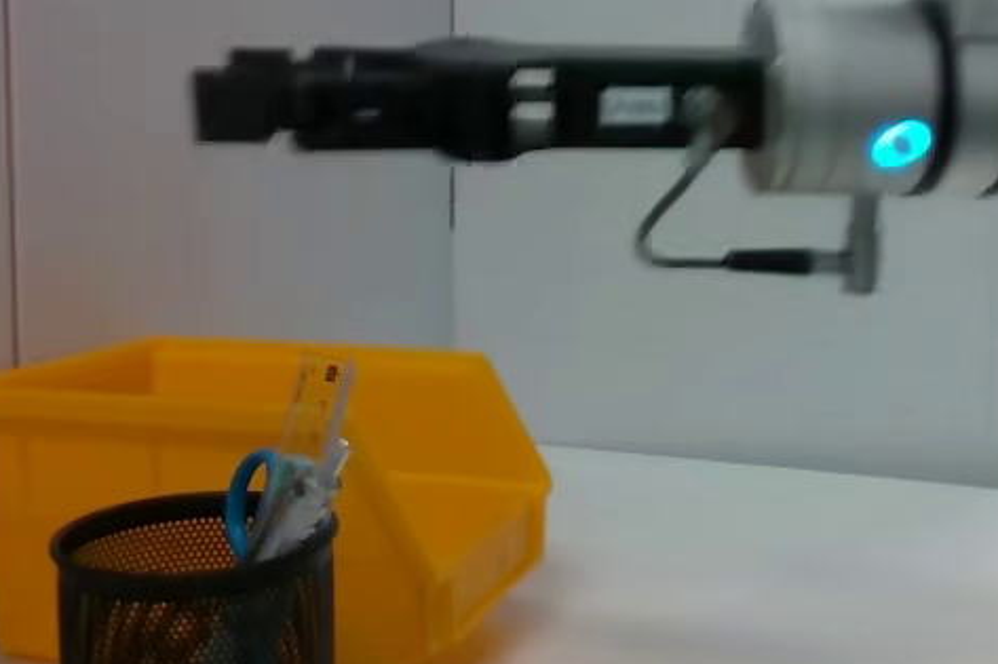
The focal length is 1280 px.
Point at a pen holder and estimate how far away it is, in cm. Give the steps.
Position in the image: (199, 635)
Edge pixels: (60, 632), (334, 632)
Apparent size = 334 - 60 = 274 px
True size ~ 7.5 cm
Distance from the camera = focal length * true size / apparent size = 1280 * 7.5 / 274 = 35.0 cm
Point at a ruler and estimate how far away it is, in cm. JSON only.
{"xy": [319, 409], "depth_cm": 38.6}
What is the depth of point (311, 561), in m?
0.37
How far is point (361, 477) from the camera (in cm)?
47.5
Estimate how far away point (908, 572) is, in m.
0.67
